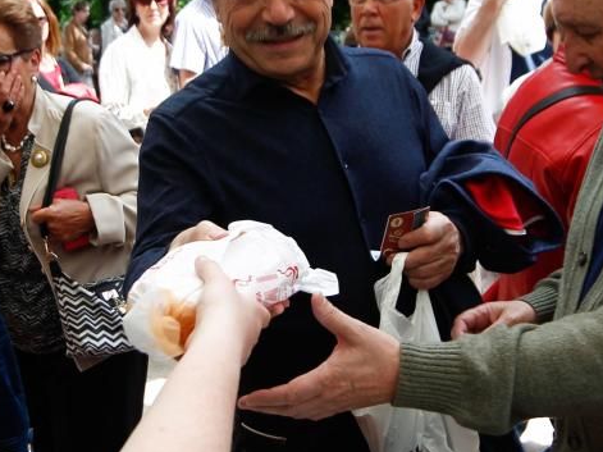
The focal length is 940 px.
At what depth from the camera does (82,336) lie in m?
2.78

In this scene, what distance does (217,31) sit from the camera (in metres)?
5.76

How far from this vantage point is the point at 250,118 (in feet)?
6.64

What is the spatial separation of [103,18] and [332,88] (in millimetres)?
19720

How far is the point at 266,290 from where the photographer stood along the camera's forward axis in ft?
4.81

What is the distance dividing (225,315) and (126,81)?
521cm

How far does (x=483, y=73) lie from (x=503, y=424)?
12.7ft

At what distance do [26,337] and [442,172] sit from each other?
1.55 meters

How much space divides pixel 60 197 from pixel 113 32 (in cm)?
1114

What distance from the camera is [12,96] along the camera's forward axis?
112 inches

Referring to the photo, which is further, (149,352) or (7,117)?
(7,117)

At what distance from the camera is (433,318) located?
201 cm

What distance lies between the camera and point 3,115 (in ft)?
9.29

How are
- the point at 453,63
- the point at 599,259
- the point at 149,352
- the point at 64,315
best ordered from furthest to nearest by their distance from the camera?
the point at 453,63, the point at 64,315, the point at 599,259, the point at 149,352

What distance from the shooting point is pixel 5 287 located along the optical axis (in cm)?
294

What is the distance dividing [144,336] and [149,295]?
0.22 ft

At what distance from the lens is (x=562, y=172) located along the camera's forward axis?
261 cm

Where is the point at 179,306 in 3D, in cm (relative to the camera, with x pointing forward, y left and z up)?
(134, 17, -11)

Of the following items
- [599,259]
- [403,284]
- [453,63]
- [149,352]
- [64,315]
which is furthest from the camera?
[453,63]

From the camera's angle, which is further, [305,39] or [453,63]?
[453,63]

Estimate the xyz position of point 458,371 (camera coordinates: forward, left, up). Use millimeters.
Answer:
(1425, -238, -220)

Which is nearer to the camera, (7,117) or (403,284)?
(403,284)

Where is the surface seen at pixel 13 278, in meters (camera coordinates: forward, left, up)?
(2.95, 0.90, -0.16)
